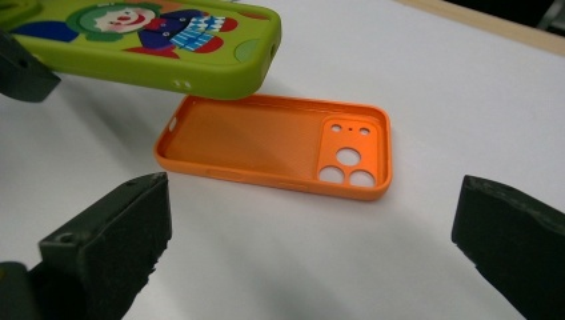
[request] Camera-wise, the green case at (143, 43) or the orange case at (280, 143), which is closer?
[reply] the green case
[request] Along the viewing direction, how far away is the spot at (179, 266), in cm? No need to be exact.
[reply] 15 cm
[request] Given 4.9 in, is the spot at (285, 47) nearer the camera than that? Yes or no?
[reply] no
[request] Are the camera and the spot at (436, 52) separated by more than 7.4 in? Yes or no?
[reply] yes
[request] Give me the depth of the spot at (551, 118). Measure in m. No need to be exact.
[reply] 0.21 m
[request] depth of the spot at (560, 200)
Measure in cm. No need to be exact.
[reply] 17 cm
